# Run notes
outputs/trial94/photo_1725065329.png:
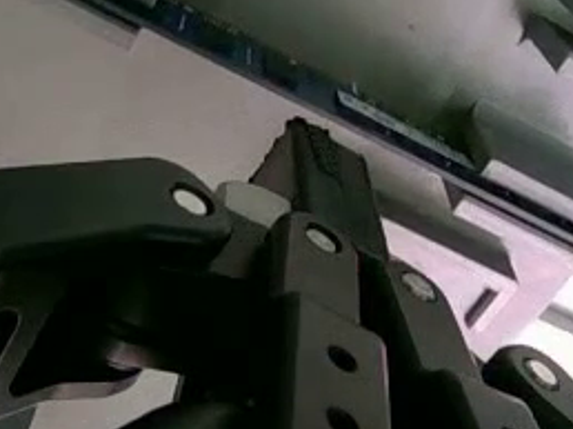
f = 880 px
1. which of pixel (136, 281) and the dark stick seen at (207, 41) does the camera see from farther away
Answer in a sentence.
The dark stick seen at (207, 41) sits farther back.
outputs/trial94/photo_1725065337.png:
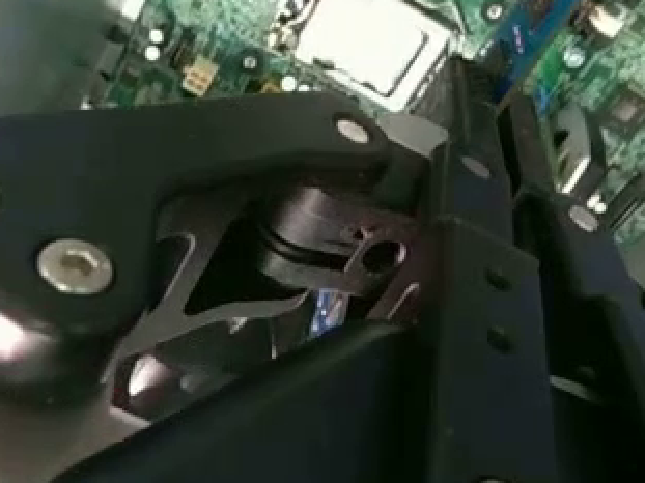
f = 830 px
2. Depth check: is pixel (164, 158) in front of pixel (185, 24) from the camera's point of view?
Yes
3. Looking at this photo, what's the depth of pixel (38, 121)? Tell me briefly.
Estimated at 9.1 cm.
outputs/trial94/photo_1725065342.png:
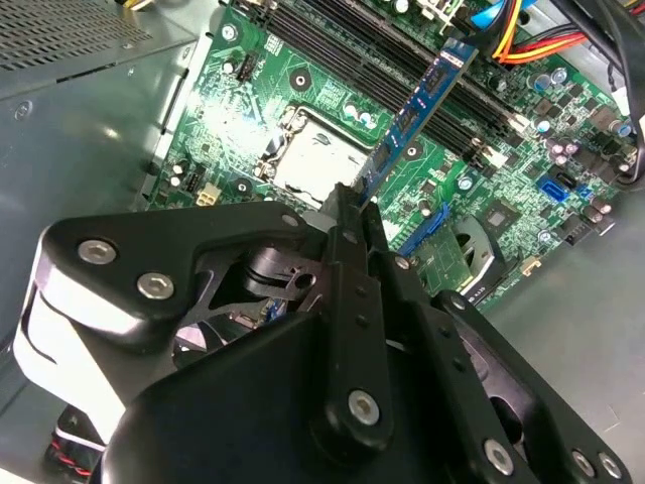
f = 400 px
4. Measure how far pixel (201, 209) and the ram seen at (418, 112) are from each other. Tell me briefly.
~9.2 cm
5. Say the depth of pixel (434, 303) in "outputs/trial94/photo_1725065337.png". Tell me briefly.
Roughly 8.9 cm from the viewpoint.
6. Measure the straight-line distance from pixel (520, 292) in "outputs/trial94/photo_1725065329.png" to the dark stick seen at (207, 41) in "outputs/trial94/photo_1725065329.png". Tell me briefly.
Best guess: 10.7 cm.
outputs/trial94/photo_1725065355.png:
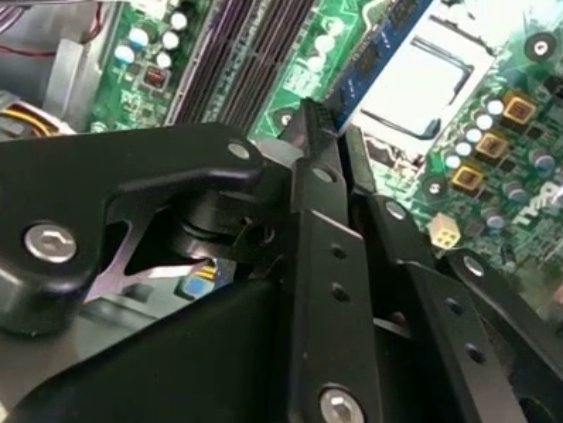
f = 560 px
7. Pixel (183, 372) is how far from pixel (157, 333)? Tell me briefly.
Looks like 0.7 cm.
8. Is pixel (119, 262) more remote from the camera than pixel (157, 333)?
Yes
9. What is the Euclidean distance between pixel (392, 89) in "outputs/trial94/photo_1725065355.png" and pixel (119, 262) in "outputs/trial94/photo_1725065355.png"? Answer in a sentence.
It's about 15.7 cm.
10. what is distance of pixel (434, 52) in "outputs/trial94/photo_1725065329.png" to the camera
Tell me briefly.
Roughly 19.7 cm.
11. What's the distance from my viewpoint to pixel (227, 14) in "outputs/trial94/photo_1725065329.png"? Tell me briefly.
Somewhere near 19.3 cm.
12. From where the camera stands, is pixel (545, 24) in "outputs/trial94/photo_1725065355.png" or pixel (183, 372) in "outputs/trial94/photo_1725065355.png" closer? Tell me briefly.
Closer: pixel (183, 372) in "outputs/trial94/photo_1725065355.png"
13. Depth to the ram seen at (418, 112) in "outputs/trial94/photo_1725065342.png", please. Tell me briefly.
Depth: 14.9 cm.
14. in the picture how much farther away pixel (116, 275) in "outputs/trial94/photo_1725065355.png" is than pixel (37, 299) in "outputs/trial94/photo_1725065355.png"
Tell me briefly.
3.1 cm, approximately.
